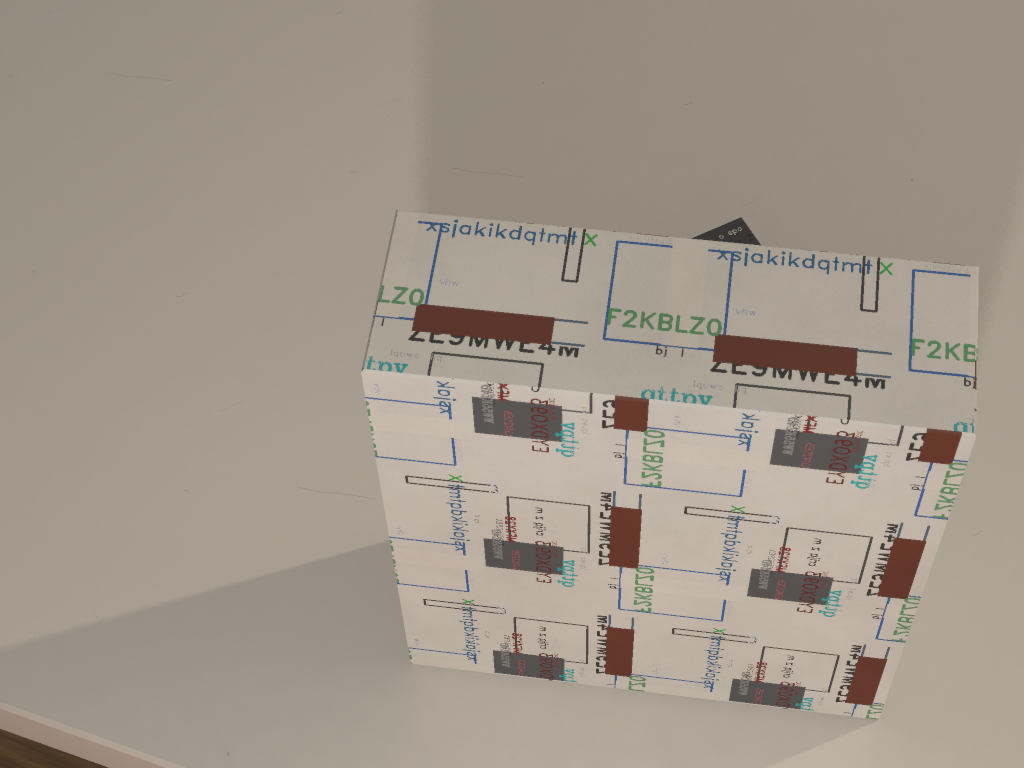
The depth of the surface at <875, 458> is 0.569 m.
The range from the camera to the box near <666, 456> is 0.585 m.
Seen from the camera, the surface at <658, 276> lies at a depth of 0.584 m.
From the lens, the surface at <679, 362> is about 0.567 m away.
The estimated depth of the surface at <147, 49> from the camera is 0.918 m.
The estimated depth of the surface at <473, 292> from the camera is 0.582 m.
